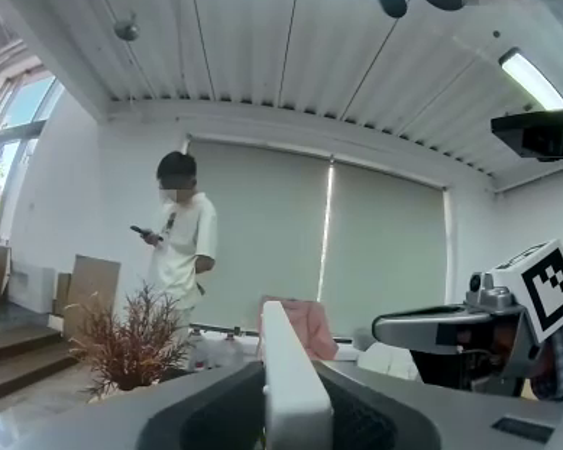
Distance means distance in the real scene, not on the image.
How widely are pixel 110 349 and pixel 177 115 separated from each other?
2640 mm

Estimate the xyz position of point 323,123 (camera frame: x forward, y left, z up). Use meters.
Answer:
(2.415, -0.469, 1.166)

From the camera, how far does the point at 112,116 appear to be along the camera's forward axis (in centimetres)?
223.1

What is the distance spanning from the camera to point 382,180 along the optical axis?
8.608 ft

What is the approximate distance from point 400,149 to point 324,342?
2358mm

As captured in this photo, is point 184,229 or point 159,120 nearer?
point 184,229

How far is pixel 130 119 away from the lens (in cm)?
227.9

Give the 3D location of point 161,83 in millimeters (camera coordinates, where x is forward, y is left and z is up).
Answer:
(2068, 1290, 1581)

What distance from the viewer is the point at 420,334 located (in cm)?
13.4

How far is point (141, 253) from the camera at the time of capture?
1.98 m

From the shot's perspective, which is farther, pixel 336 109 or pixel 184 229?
pixel 336 109

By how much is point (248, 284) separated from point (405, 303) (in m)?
1.86

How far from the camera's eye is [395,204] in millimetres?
2557

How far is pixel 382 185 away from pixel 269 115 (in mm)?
1581

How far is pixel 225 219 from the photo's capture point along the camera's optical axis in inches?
91.71

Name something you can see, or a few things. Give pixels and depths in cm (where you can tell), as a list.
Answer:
- remote control (294,421): 6.2 cm
- windows (9,162)

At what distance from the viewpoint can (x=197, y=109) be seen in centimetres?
232.1

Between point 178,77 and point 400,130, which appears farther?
point 400,130
